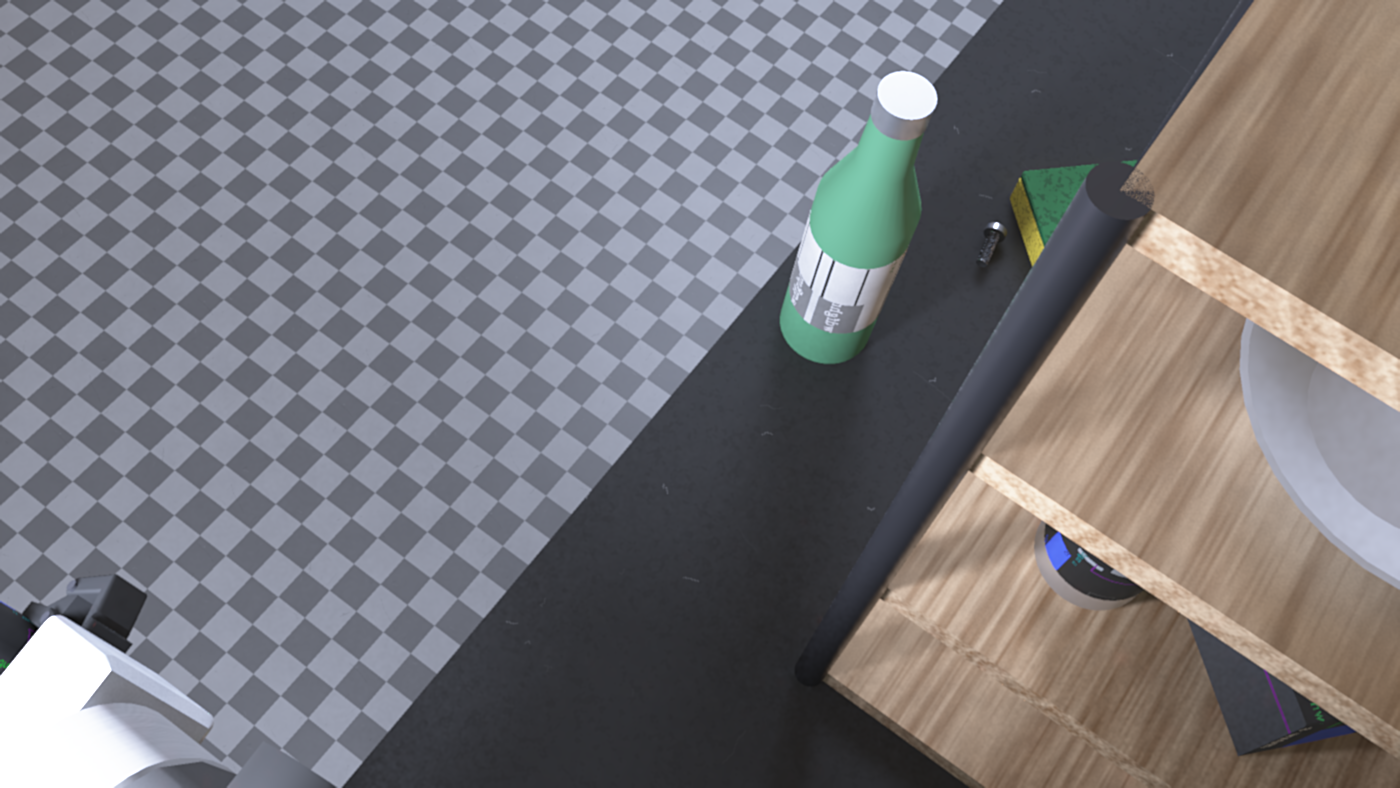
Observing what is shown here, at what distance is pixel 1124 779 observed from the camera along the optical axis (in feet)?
2.410

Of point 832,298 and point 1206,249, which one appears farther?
point 832,298

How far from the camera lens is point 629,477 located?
805 mm

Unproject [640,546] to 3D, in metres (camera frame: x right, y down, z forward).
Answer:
(-0.035, 0.091, 0.786)

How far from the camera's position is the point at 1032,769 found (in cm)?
73.2

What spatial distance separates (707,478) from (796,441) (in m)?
0.062

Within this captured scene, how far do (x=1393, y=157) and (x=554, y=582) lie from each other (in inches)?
20.77

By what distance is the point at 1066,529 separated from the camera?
0.476m

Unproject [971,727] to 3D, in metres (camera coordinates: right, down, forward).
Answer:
(0.152, 0.186, 0.740)

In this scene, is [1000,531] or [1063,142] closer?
[1000,531]

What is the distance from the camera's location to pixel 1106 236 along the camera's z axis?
34.2 centimetres

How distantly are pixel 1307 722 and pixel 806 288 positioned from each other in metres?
0.373

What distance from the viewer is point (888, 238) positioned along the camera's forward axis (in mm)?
728

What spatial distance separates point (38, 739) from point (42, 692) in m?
0.026

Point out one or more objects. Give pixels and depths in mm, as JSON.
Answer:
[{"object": "bottle", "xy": [859, 228], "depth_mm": 723}]

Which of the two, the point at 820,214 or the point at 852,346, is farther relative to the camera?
the point at 852,346

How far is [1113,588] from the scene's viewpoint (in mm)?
586

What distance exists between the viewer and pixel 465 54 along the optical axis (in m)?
1.871
